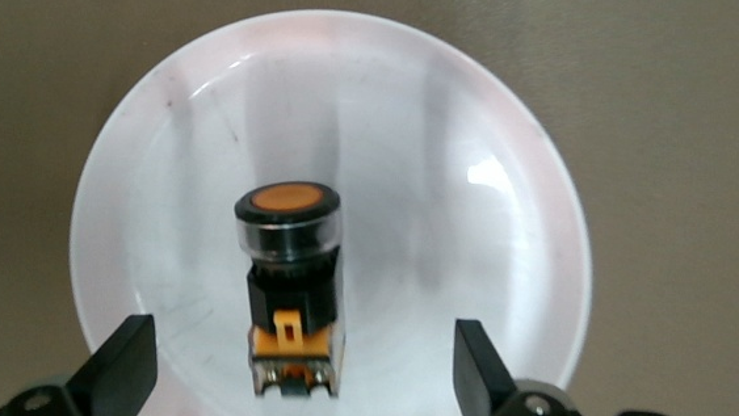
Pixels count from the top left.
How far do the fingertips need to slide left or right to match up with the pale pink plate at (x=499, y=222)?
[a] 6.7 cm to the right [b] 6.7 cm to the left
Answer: [a] 6.7 cm to the right
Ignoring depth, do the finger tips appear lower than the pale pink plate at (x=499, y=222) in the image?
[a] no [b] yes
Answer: [b] yes
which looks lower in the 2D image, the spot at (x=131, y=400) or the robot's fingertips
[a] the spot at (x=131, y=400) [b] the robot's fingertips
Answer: [a] the spot at (x=131, y=400)
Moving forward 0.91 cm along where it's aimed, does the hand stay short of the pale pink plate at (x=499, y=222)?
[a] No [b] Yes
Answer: [b] Yes
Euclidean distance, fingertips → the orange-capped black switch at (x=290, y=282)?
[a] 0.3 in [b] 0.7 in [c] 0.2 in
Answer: [b] 0.7 in
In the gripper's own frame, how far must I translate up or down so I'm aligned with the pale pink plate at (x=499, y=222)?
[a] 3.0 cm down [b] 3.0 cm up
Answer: [b] 3.0 cm up
